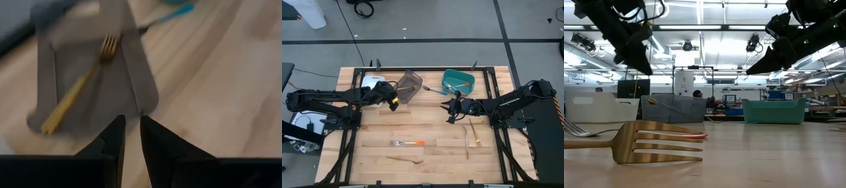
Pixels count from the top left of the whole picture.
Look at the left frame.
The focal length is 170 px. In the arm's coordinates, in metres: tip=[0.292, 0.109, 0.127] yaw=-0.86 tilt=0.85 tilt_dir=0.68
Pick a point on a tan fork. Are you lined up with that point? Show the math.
Tan fork: pixel (79, 84)
Going straight down, the gripper lands at: (124, 157)
Error right in the image ≈ -0.059 m
Error up in the image ≈ 0.080 m
Image right, in the arm's axes = (cos(yaw), sin(yaw)) = (cos(-0.86), sin(-0.86)) = (0.652, -0.758)
Image up, in the arm's axes = (-sin(yaw), cos(yaw)) = (0.758, 0.652)
Move = error right * image right + error up * image up = -0.059 * (0.652, -0.758) + 0.080 * (0.758, 0.652) = (0.022, 0.097) m
Goal = tip + move = (0.292, 0.109) + (0.022, 0.097) = (0.314, 0.206) m
Length of the move = sqrt(0.022^2 + 0.097^2) = 0.099 m
Lined up (within 0.02 m)? 0.099 >= 0.02, so no
